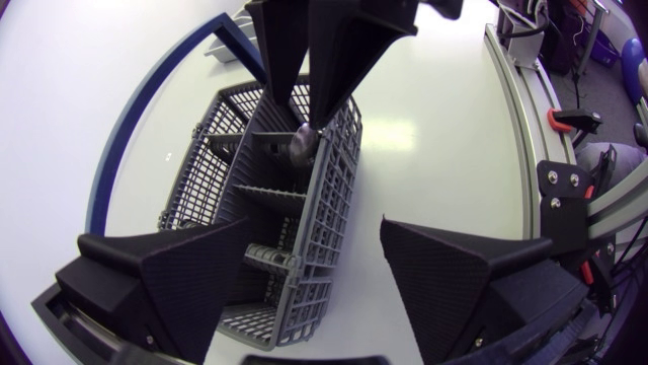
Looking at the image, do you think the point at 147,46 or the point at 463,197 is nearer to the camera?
the point at 463,197

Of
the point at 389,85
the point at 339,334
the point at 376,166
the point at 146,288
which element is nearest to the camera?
the point at 146,288

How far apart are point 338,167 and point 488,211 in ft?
0.584

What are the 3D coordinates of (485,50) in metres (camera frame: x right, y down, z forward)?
(0.300, -0.202, 0.282)

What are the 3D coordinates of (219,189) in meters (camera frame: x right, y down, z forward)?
(-0.112, 0.028, 0.254)

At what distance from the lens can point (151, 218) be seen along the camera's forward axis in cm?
36.9

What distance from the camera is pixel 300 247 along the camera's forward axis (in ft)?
0.446

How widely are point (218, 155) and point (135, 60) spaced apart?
2.023 feet

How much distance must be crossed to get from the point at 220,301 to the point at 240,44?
177 millimetres

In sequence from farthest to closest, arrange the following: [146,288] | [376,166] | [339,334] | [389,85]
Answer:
[389,85] > [376,166] > [339,334] > [146,288]

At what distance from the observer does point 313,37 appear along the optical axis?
10.1cm

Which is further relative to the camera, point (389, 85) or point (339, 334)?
point (389, 85)

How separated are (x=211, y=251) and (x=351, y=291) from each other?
0.192 metres

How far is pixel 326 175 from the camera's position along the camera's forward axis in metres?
0.167

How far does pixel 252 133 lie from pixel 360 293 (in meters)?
0.192

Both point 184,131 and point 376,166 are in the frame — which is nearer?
point 376,166

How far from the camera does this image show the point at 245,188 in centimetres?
17.6

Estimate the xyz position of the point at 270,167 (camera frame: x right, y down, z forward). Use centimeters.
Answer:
(-4.4, 0.2, 22.6)

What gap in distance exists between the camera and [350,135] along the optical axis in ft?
0.691

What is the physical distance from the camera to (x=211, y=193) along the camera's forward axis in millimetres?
243

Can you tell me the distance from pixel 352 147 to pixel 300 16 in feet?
0.423

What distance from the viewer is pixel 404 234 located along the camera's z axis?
0.083 metres

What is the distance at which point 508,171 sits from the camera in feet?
0.661
